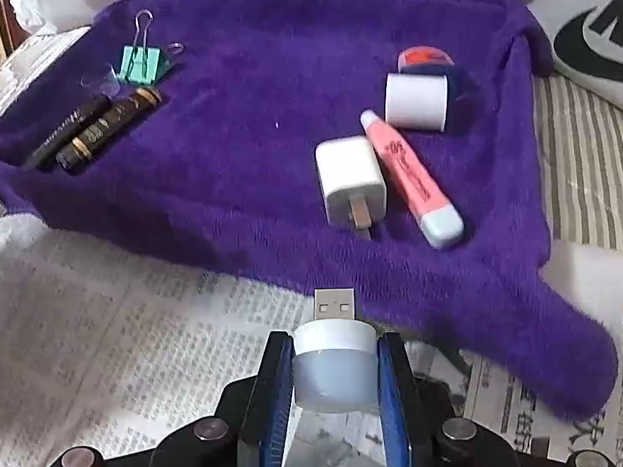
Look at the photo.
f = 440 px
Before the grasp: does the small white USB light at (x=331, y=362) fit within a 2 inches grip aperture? Yes
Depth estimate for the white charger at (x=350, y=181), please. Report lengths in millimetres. 176 millimetres
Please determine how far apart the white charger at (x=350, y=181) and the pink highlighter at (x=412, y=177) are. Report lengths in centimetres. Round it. 3 centimetres
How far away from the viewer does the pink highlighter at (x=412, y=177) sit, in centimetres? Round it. 19 centimetres
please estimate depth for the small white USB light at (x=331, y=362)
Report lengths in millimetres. 104 millimetres
